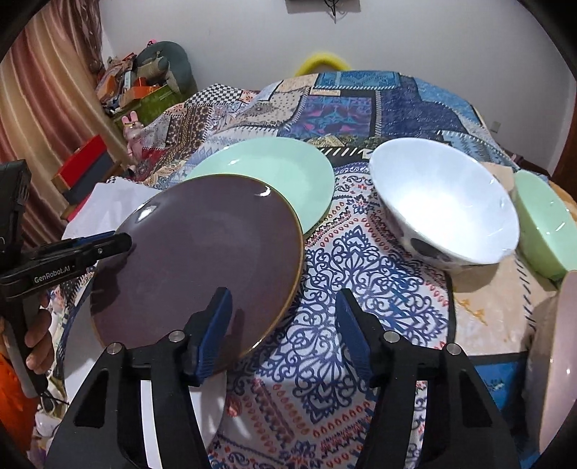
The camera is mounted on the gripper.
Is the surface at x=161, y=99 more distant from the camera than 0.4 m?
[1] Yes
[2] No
1
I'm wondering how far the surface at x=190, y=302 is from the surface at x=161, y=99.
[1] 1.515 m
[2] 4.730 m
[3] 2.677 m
1
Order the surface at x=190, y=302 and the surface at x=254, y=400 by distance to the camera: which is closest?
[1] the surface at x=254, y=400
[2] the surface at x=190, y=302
1
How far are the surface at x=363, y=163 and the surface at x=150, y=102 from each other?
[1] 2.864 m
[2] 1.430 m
2
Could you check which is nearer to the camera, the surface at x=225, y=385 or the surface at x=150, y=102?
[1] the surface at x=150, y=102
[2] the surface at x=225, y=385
2
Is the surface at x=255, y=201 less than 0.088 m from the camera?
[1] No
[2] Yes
1
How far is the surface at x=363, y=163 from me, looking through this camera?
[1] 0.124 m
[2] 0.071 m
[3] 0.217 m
3
